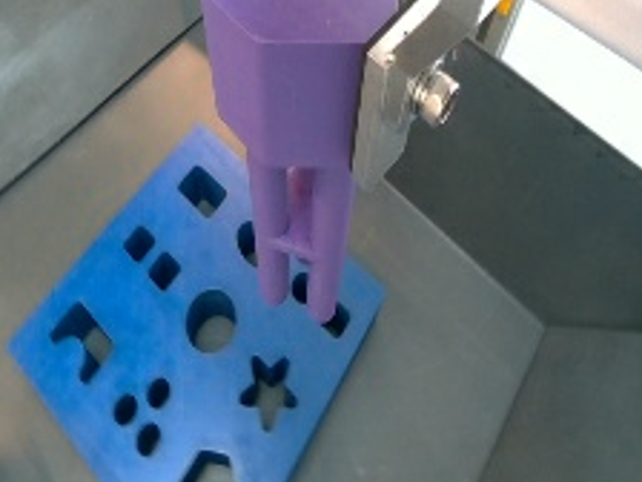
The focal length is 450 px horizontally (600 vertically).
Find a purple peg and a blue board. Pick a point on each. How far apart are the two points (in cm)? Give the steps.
Purple peg: pixel (290, 12), depth: about 12.2 cm
Blue board: pixel (159, 354), depth: about 36.3 cm
Difference in the image plane: about 17.6 cm
Depth difference = 36.3 - 12.2 = 24.1 cm
Distance = sqrt(difference in the image plane^2 + depth difference^2) = sqrt(17.6^2 + 24.1^2) = 29.8 cm
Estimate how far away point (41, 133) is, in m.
0.493
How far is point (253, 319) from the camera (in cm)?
37.8
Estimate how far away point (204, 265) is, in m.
0.397
